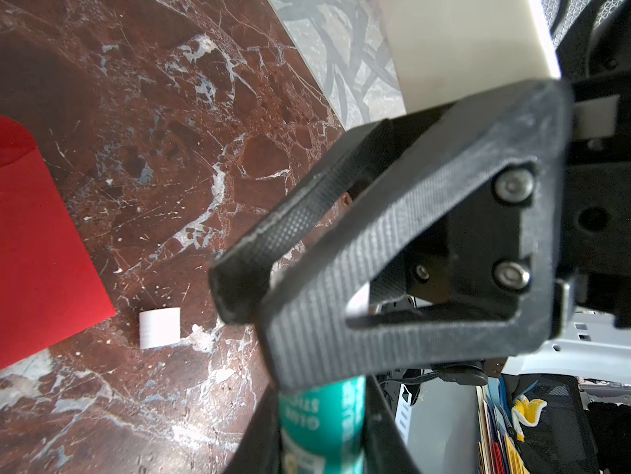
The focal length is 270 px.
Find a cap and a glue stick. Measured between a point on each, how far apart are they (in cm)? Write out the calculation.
Cap: pixel (159, 328), depth ≈ 17.4 cm
Glue stick: pixel (321, 414), depth ≈ 5.6 cm
Difference across the image ≈ 10.9 cm
Depth difference = 17.4 − 5.6 = 11.8 cm
Distance = √(difference across the image² + depth difference²) = √(10.9² + 11.8²) = 16.1 cm
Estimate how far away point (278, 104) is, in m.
0.358
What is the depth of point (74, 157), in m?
0.182
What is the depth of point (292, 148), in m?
0.356
